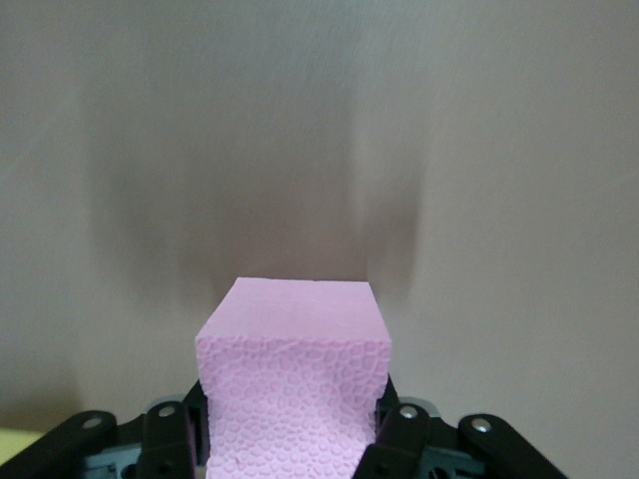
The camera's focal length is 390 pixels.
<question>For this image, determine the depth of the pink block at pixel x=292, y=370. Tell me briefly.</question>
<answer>The depth is 11.9 centimetres.</answer>
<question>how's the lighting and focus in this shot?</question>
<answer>Dim, soft light; slightly soft focus</answer>
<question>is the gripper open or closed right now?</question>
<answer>It's partly open, with its jaws closed on either side of a pink block.</answer>
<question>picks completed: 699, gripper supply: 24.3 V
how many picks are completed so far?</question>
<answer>699 picks have been completed.</answer>
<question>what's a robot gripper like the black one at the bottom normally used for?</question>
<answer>It's used for grasping, holding and moving objects.</answer>
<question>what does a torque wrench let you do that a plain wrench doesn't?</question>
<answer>It lets you tighten a fastener to a specific torque.</answer>
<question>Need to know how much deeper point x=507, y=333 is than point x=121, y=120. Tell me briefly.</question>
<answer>It's 2.7 centimetres deeper.</answer>
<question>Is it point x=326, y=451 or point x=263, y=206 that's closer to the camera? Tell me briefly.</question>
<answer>I'd say point x=326, y=451.</answer>
